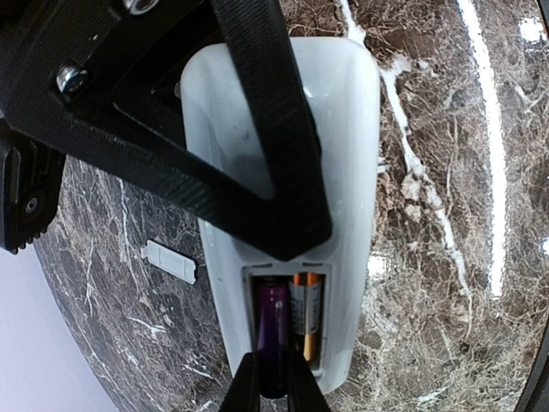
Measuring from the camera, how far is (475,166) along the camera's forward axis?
0.128m

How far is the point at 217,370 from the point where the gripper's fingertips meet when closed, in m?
0.218

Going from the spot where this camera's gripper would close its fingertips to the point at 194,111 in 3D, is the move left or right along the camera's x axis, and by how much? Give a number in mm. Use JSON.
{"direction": "left", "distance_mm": 19}

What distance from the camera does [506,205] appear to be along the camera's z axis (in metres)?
0.124

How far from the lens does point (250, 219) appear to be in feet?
0.212

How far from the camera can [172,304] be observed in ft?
0.874

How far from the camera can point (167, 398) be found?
1.165 feet

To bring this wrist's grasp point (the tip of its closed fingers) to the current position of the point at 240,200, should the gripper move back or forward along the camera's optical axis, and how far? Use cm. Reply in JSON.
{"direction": "back", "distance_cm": 3.0}

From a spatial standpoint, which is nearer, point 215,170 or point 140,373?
point 215,170

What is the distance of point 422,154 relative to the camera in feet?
0.457

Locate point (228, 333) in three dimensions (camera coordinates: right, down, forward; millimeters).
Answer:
(-13, 43, 94)

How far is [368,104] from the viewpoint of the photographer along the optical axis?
61 mm

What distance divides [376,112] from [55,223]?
44.4 centimetres

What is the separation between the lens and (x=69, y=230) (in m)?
0.332

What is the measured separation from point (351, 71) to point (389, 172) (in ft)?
0.342

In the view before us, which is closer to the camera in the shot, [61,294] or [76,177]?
[76,177]

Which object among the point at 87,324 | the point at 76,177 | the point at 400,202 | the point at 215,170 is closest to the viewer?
the point at 215,170

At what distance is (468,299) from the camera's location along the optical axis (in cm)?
14.6

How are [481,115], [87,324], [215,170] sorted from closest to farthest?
[215,170] < [481,115] < [87,324]

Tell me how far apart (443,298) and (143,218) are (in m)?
0.243

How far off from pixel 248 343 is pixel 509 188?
0.150 meters

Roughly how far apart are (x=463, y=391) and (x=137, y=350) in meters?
0.377

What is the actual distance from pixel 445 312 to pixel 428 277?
29 mm

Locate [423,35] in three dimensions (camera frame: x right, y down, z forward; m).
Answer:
(0.081, -0.089, 0.120)

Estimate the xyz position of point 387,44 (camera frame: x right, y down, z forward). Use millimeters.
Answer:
(63, -85, 130)

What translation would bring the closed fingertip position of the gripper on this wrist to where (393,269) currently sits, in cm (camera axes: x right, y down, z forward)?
(7.3, -1.7, 7.1)

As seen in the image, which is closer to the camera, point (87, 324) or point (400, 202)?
point (400, 202)
